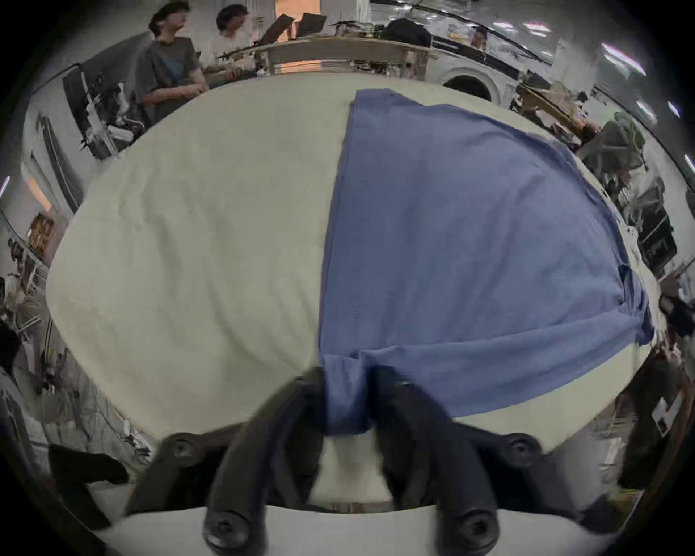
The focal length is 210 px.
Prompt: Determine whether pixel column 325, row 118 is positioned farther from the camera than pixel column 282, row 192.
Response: Yes.

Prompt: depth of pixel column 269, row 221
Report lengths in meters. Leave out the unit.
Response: 0.153

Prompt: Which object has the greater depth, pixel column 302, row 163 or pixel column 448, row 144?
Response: pixel column 448, row 144

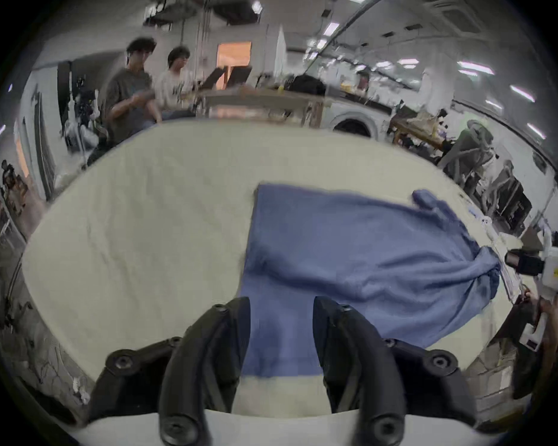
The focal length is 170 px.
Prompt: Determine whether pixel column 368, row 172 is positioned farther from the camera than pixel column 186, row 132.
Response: No.

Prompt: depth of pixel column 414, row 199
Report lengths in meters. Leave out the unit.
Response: 0.387

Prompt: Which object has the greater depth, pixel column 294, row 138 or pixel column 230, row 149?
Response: pixel column 294, row 138

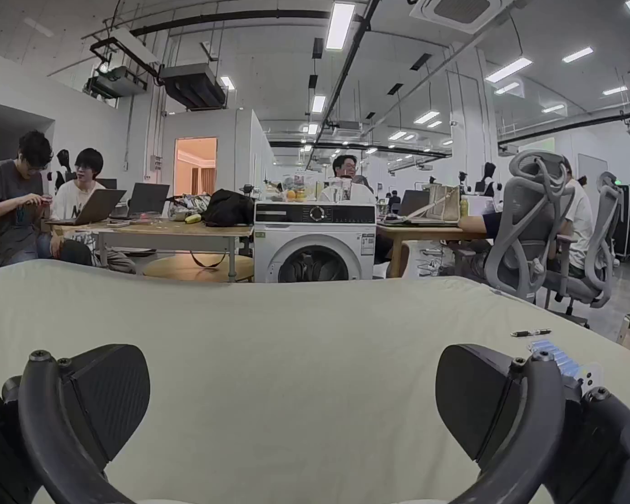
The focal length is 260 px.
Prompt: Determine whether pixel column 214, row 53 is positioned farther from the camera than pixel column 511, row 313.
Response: Yes.

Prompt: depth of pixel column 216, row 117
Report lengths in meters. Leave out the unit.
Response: 5.324

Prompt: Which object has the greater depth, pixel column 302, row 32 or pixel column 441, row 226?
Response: pixel column 302, row 32

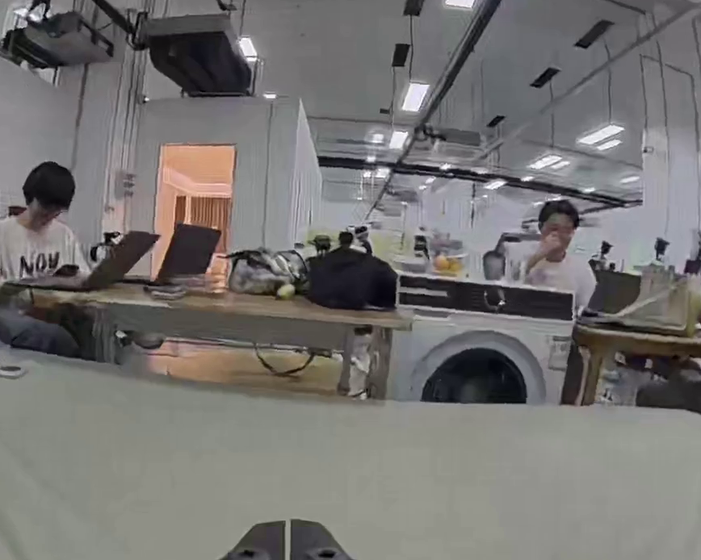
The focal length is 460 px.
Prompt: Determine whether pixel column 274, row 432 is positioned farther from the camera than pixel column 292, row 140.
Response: No.

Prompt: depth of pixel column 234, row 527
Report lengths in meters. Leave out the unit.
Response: 0.425

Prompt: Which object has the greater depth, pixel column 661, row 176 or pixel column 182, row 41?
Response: pixel column 661, row 176

